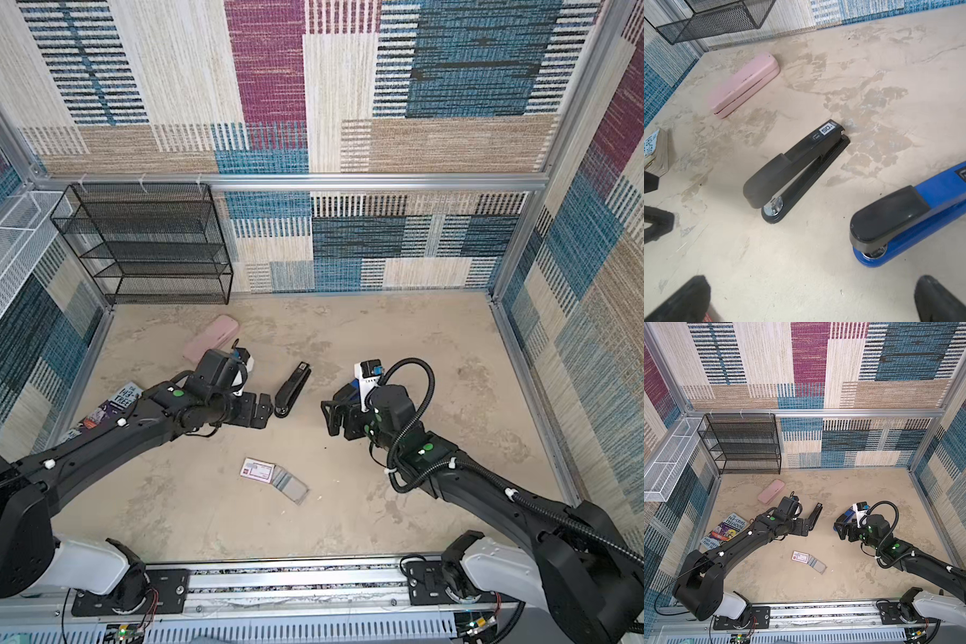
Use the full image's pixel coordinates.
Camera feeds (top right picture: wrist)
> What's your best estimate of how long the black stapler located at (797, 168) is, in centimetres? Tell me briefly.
Best guess, 14.2cm.
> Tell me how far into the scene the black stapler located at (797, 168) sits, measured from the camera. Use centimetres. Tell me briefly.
Its depth is about 25.8cm.
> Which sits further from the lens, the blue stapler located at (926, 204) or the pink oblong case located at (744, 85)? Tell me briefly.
The pink oblong case, it's more distant.
